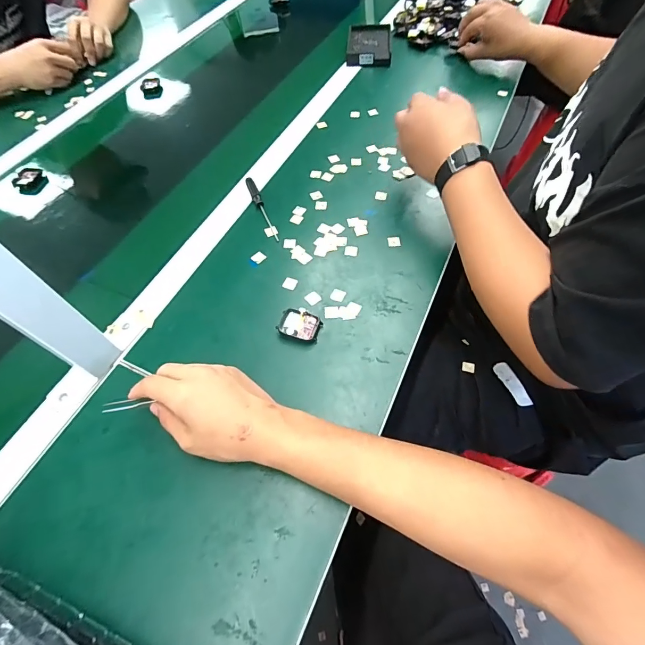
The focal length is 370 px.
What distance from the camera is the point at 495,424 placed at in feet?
1.556

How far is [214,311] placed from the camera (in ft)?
1.489

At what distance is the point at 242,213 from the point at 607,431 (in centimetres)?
56.6

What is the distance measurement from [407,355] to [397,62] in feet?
2.196

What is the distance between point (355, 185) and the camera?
554 millimetres

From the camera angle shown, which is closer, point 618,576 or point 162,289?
point 618,576

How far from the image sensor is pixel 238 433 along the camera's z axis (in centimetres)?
32.1

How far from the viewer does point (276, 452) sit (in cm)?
31.9

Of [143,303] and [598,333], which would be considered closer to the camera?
[598,333]

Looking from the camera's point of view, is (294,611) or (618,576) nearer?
(618,576)

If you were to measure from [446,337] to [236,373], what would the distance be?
314 millimetres

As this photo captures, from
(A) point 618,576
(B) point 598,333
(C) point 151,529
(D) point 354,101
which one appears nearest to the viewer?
(A) point 618,576

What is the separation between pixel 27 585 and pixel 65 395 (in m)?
0.171

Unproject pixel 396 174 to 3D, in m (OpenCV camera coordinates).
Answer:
(0.114, -0.227, 0.561)

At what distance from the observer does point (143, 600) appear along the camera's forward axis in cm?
30.8

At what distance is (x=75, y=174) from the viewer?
1130mm

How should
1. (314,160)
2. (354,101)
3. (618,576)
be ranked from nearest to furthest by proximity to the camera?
1. (618,576)
2. (314,160)
3. (354,101)

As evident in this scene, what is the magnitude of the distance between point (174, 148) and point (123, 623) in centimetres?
161.2

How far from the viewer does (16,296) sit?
0.301 m

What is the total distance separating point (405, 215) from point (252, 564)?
0.446m

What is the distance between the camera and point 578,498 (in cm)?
107.0

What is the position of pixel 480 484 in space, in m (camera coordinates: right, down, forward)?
(0.115, 0.118, 0.267)

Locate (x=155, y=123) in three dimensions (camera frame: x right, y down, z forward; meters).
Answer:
(-0.650, -0.774, 1.425)
